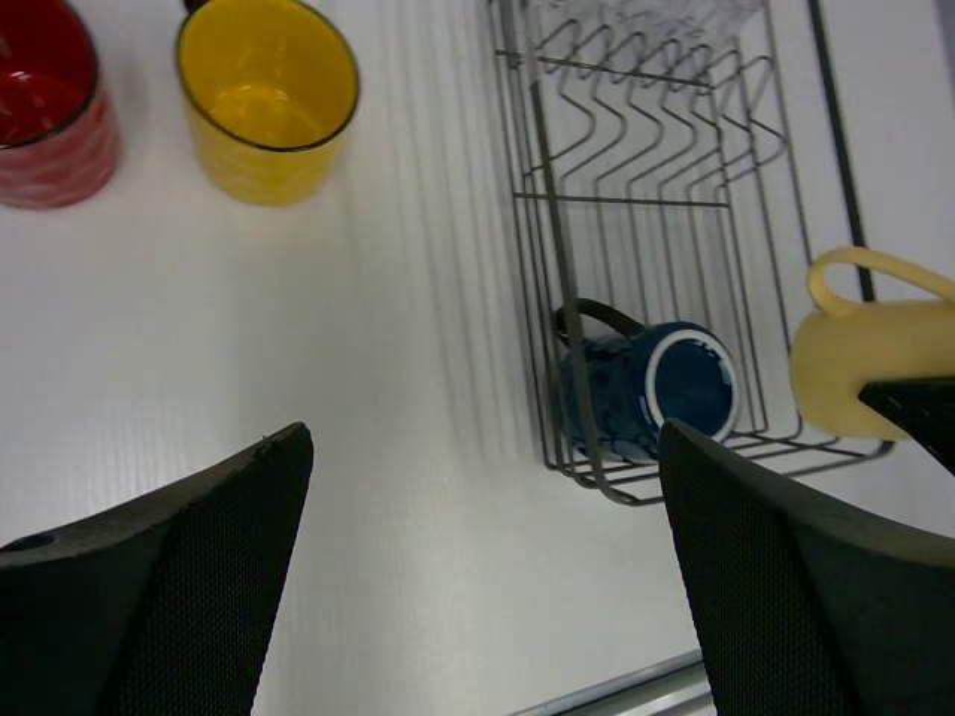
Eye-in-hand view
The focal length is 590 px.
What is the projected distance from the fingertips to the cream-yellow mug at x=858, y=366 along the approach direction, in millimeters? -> Estimated 114mm.
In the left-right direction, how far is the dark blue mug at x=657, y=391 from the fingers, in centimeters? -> That's 9.8cm right.
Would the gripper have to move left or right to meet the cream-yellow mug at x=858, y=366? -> right
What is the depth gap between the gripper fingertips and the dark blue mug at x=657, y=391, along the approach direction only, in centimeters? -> Still 11.5cm.
